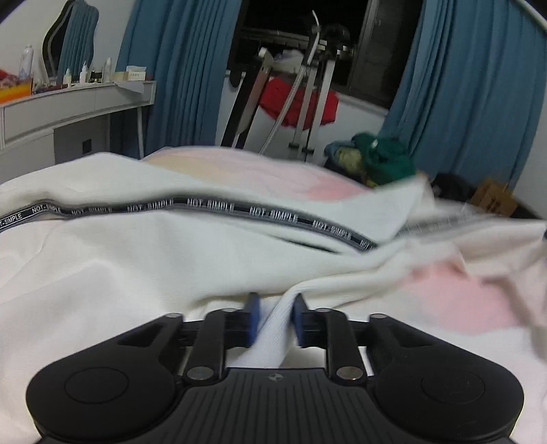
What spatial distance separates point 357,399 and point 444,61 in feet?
6.402

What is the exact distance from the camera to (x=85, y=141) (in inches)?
50.99

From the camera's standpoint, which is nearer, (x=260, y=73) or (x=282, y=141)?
(x=260, y=73)

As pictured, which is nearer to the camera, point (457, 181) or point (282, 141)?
point (457, 181)

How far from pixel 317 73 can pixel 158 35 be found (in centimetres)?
120.3

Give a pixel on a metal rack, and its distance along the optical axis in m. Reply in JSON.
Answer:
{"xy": [308, 89], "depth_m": 1.041}

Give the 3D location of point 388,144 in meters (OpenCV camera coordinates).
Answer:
(0.613, -0.523, 1.267)

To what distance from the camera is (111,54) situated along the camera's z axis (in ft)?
3.797

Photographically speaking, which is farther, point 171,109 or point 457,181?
point 171,109

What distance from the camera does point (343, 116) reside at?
1.513 metres

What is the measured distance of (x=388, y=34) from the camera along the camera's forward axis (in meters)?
1.250

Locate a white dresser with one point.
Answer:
[68, 109]

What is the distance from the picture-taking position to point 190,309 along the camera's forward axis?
0.145 m

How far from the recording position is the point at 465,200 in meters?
1.182

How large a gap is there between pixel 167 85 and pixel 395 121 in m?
1.532

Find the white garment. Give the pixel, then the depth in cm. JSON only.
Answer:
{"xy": [144, 260], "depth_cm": 15.3}

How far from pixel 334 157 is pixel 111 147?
1609 mm

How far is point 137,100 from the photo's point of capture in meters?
1.209

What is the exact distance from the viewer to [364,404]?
48 mm

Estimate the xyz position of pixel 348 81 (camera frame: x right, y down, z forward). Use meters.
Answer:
(0.482, -1.088, 1.490)
